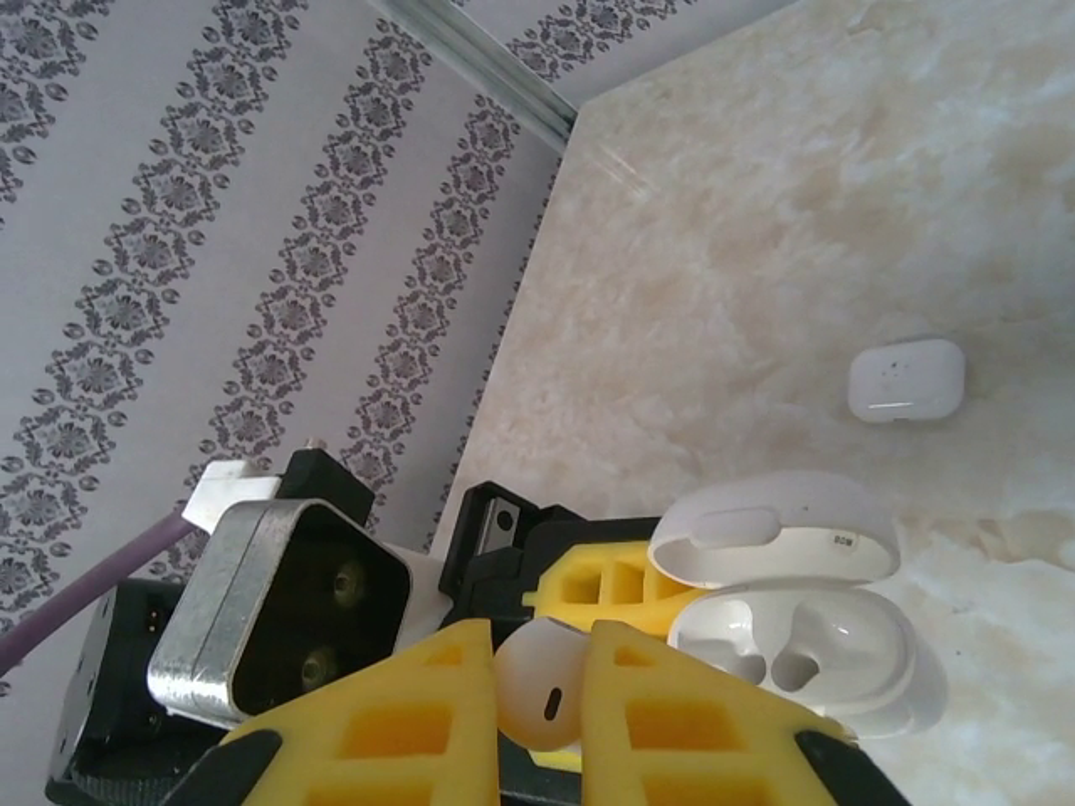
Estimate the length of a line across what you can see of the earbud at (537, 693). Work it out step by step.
Physical size ~ 1.6 cm
Edges: (532, 749), (544, 619)
Size in the image = sqrt((544 - 532)**2 + (749 - 619)**2) = 131 px
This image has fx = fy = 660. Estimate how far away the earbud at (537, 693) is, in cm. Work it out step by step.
Distance = focal length * physical size / size in the image = 660 * 1.6 / 131 = 8.1 cm
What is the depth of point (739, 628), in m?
0.123
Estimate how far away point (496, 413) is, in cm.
69.8
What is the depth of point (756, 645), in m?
0.116
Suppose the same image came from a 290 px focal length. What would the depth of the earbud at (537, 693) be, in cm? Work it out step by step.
Distance = focal length * physical size / size in the image = 290 * 1.6 / 131 = 3.5 cm
